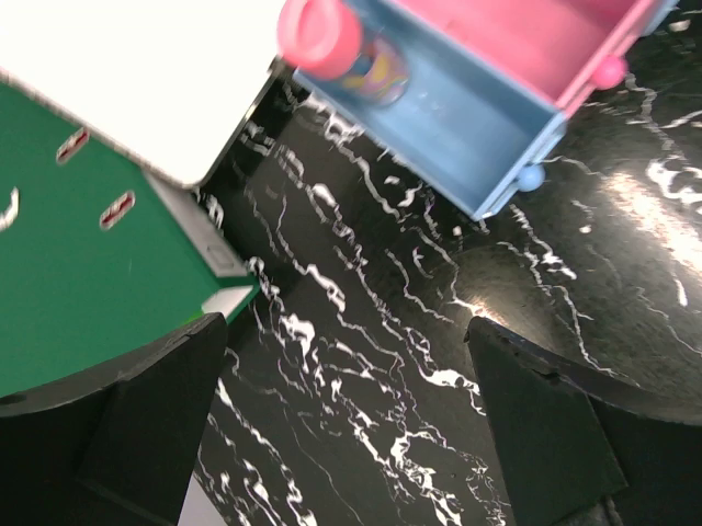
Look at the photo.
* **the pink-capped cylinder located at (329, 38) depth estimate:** 229 mm
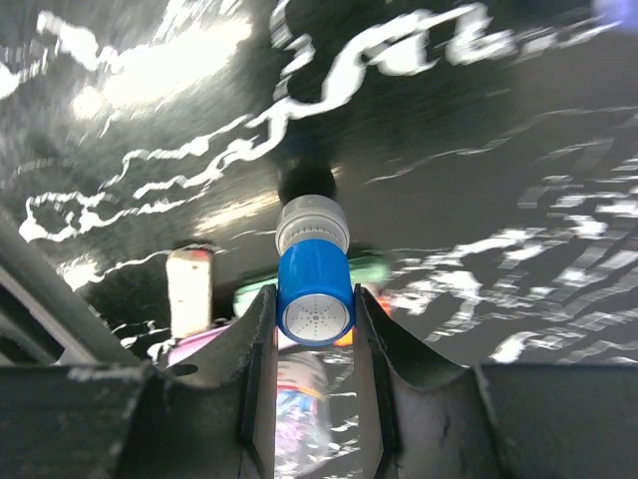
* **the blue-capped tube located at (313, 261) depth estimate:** 137 mm
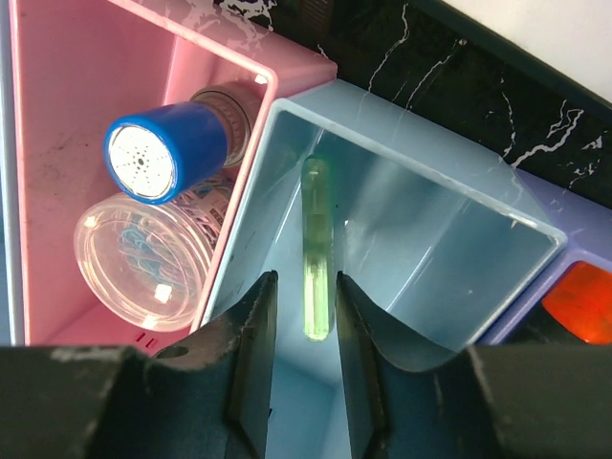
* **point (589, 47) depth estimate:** 123 mm
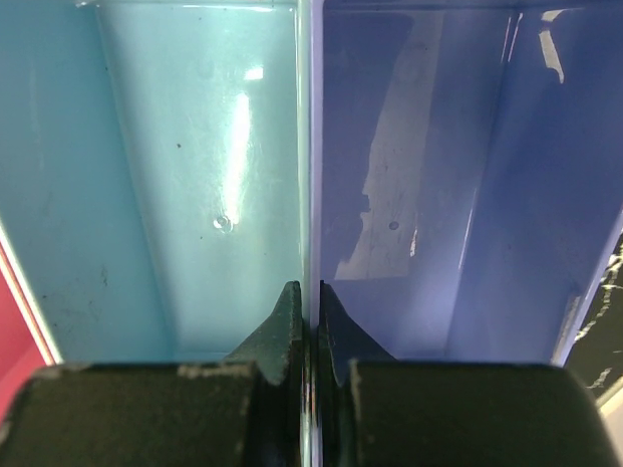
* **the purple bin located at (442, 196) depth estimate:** 172 mm
